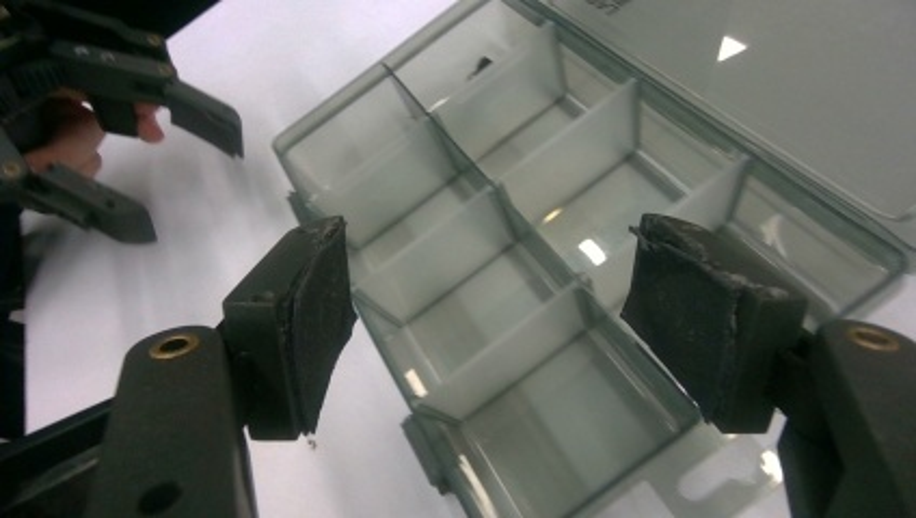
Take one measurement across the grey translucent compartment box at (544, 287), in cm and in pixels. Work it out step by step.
Real size ≈ 14.8 cm
Edge pixels: (426, 469), (671, 95)
Size in pixels = sqrt((671 - 426)^2 + (469 - 95)^2) = 447 px
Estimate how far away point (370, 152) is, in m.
0.237
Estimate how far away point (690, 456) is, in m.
0.116
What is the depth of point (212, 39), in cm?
37.1
